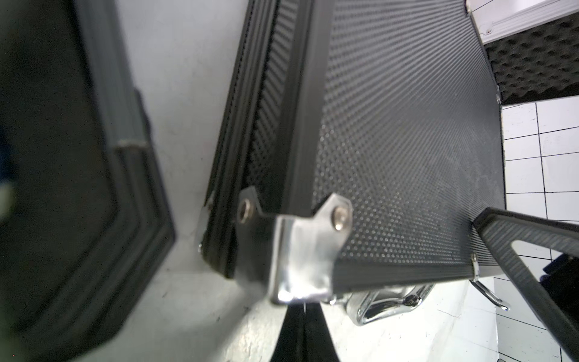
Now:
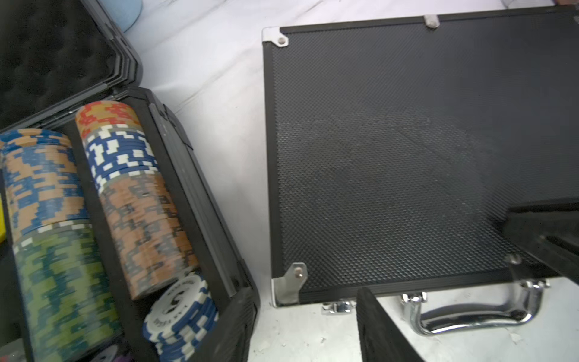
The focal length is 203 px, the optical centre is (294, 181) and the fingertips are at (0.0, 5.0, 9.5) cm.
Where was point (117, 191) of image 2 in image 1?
out of view
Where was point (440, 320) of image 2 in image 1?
[371, 308]
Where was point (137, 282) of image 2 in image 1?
out of view
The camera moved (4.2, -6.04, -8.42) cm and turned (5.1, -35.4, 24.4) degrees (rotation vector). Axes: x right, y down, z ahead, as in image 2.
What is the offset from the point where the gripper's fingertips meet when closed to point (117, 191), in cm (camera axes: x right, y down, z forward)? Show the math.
In image 1: out of view, so can't triangulate
Depth ≈ 12.3 cm
Right of the camera = (x - centre x) · depth / focal length = (117 - 294) · 12.3 / 203 = -10.7 cm
Down from the camera = (y - centre y) · depth / focal length = (191 - 181) · 12.3 / 203 = 0.6 cm
From the fingertips = (right, down, depth) - fingertips = (-10.7, 0.6, 12.3) - (0.0, 5.0, 9.5) = (-10.7, -4.4, 2.8) cm
Between the fingers? no
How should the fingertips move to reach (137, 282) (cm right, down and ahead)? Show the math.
In image 1: out of view, so can't triangulate
Depth ≈ 11.3 cm
Right of the camera ≈ -8.8 cm
Down from the camera ≈ 5.3 cm
From the fingertips = (right, down, depth) - fingertips = (-8.8, 5.3, 11.3) - (0.0, 5.0, 9.5) = (-8.8, 0.3, 1.8) cm
Between the fingers? no
